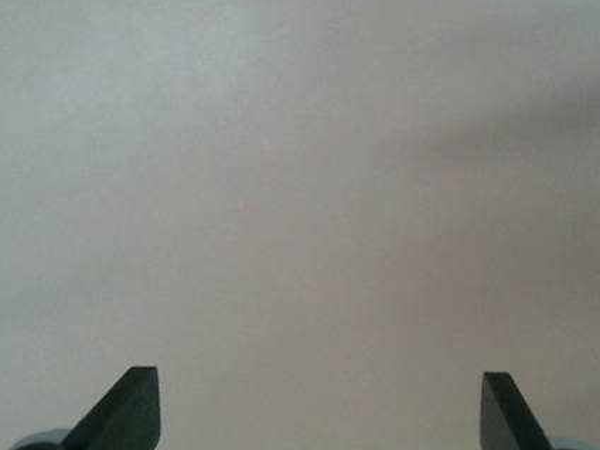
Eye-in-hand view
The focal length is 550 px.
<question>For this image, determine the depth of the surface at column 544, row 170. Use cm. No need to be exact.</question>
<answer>Around 55 centimeters.</answer>
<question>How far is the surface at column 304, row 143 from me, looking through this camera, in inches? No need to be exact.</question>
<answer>22 inches, roughly.</answer>
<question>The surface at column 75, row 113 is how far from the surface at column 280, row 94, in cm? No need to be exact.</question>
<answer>Straight line: 21 centimeters.</answer>
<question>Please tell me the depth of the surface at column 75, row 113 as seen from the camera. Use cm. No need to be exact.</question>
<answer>About 57 centimeters from the camera.</answer>
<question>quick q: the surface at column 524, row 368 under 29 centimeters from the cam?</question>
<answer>No.</answer>
